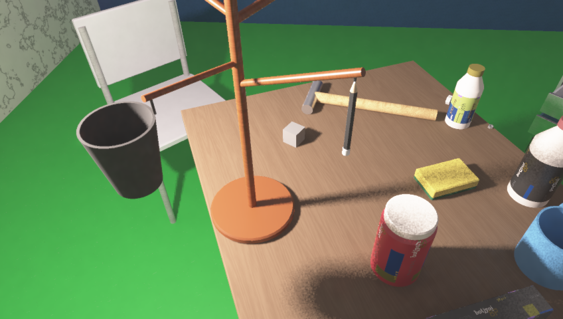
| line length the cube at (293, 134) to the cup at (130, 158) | 17 inches |
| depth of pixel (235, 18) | 18 inches |
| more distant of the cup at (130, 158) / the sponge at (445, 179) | the sponge |
